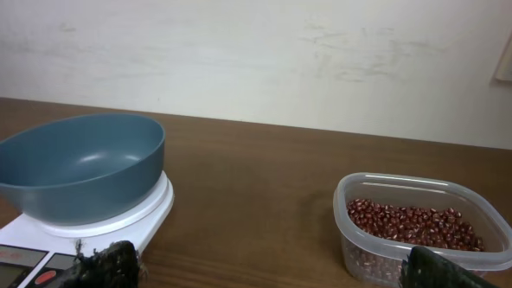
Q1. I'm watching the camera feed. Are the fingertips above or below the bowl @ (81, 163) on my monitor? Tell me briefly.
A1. The fingertips appear below the bowl @ (81, 163) in the picture.

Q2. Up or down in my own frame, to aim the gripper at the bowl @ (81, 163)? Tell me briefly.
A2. It's down in the gripper's frame.

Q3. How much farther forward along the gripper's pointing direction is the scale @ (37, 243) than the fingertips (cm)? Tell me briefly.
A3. 14.5 centimetres more.

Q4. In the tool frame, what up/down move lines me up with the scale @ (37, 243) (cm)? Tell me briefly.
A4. It's 12.6 centimetres down in the gripper's frame.

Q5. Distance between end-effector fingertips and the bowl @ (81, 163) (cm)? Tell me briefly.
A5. The bowl @ (81, 163) is 36.9 centimetres away.

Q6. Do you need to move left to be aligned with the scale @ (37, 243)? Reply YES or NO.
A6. YES

